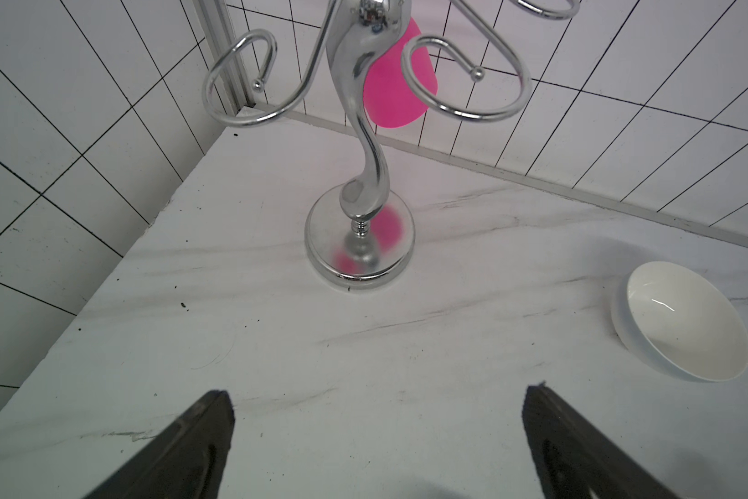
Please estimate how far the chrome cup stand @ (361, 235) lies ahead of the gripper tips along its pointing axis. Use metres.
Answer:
approx. 0.281 m
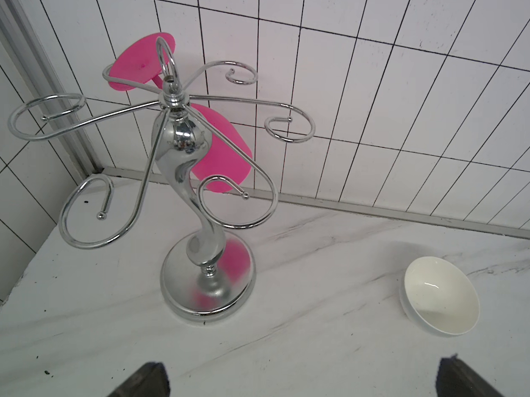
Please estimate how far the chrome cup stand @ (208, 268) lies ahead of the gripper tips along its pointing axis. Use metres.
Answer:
approx. 0.285 m
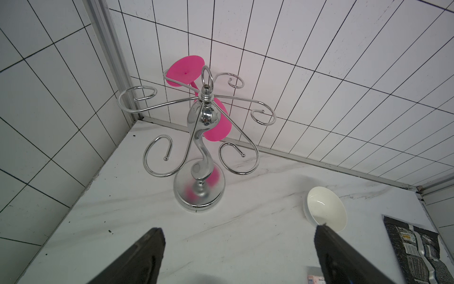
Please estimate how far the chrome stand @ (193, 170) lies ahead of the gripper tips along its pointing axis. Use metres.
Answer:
approx. 0.267 m
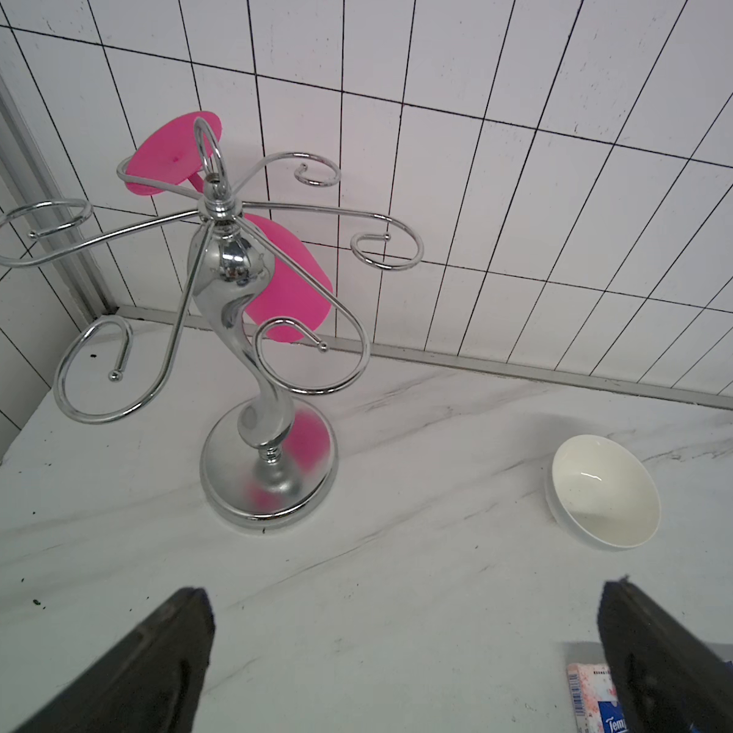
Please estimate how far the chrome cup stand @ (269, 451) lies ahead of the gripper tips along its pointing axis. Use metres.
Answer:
approx. 0.286 m
